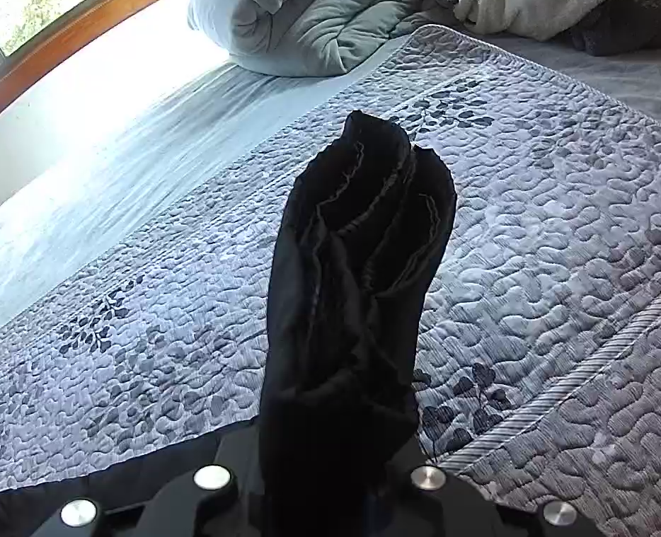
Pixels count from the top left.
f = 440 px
depth of the spot at pixel (492, 298)
Answer in a sentence.
The picture puts the spot at pixel (492, 298) at a depth of 36.2 cm.
What is the direct line distance between the quilt at (635, 322) and the spot at pixel (448, 11)? Answer in a sentence.
From the quilt at (635, 322) to the spot at pixel (448, 11) it is 80.8 cm.
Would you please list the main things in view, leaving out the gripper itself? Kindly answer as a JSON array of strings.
["black cloth", "quilted bedspread with leaf pattern", "bed sheet", "bunched-up grey bedding", "cream fluffy fabric", "window with wooden frame"]
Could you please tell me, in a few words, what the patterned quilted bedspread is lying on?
On the bed
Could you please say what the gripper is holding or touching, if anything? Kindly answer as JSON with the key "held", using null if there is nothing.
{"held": "folded black fabric"}
How much distance separates the camera from the quilt at (635, 322)? Answer in a sentence.
The quilt at (635, 322) is at a depth of 29.9 cm.
Given the spot at pixel (561, 422) and the spot at pixel (579, 71), return the one closer to the camera. Answer in a sentence.
Comparing the spot at pixel (561, 422) and the spot at pixel (579, 71), the smaller distance from the camera belongs to the spot at pixel (561, 422).
